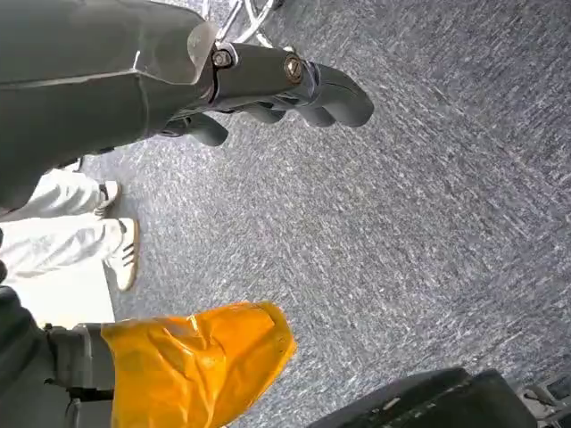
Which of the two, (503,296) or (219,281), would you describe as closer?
(503,296)

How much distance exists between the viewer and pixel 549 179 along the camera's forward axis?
0.528 meters

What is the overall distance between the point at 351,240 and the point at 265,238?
9.41 inches

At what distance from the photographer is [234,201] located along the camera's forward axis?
1.001 metres

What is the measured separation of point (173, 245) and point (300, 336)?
568mm

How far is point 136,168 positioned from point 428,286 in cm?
119.7

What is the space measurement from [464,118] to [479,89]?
4.7cm

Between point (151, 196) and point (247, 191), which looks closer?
point (247, 191)

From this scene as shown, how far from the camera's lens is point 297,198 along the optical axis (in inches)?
33.41

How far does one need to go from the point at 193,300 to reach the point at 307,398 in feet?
1.480

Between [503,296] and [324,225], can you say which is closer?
[503,296]

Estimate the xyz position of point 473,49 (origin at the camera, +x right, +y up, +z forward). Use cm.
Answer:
(30.2, 26.6, 62.4)

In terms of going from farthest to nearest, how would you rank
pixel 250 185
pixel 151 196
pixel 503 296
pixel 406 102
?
1. pixel 151 196
2. pixel 250 185
3. pixel 406 102
4. pixel 503 296

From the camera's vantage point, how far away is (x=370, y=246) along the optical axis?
706 millimetres

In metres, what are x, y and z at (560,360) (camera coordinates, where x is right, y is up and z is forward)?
(0.351, -0.188, 0.495)

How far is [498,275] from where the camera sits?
0.556m

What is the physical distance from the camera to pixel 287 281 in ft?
2.743

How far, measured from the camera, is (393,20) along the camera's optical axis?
73.6 cm

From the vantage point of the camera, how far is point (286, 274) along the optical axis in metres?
0.841

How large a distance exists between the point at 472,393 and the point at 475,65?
2.129 feet

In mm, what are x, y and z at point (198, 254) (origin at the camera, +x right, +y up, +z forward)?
(-249, -116, 1083)

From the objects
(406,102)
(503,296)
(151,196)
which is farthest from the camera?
(151,196)

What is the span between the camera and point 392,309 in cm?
66.2
